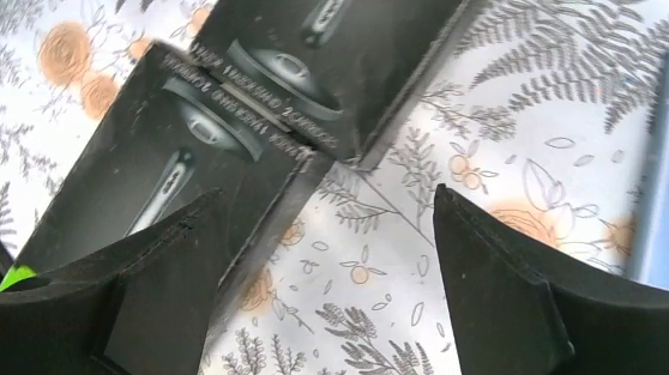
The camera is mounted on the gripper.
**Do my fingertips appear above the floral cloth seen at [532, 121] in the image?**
No.

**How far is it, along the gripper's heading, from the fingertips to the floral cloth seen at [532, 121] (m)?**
0.075 m.

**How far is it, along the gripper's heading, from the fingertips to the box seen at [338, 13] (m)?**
0.091 m.

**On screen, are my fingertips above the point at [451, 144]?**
No.

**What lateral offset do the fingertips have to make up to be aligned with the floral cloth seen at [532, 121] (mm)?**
99 mm right.

